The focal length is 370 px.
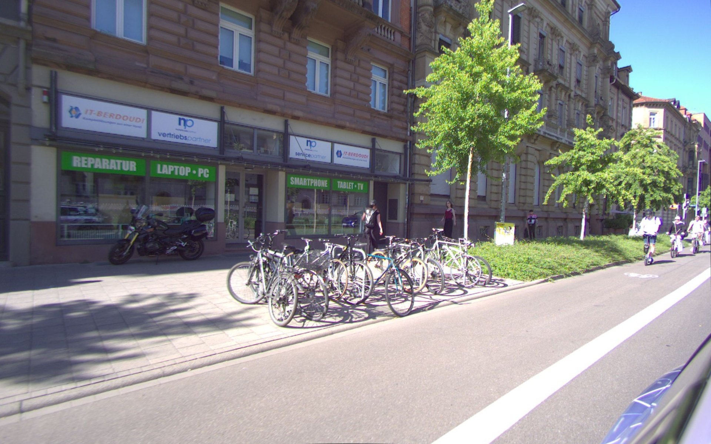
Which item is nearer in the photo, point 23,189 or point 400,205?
point 23,189

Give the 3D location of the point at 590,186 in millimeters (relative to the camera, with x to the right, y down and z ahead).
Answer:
(10996, -1379, 16887)

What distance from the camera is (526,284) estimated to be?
829 centimetres

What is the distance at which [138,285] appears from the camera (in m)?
6.44

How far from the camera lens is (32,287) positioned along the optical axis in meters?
6.02

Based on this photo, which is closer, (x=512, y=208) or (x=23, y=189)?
(x=23, y=189)

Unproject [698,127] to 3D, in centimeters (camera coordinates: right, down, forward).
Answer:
(5604, -1396, 5915)

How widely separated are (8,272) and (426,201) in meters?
13.5

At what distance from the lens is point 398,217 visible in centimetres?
1535

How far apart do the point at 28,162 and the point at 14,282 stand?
2.90 metres

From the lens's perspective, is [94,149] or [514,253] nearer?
[94,149]

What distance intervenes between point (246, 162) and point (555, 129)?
68.1 feet

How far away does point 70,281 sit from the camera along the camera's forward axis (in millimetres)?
6579

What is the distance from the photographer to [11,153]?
771 centimetres

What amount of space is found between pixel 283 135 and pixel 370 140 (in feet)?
12.5

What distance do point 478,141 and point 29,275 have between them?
36.1 feet

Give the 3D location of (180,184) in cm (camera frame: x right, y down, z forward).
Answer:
(-768, -146, 1656)

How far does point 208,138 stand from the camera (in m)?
10.2

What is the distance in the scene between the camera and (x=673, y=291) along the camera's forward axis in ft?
25.6

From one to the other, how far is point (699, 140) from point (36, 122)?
78.9 m

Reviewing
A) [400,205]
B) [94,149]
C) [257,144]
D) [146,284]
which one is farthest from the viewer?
[400,205]

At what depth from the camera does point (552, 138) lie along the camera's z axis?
78.8 feet

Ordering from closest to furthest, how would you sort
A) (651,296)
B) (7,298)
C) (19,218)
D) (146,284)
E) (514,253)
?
(7,298)
(146,284)
(651,296)
(19,218)
(514,253)
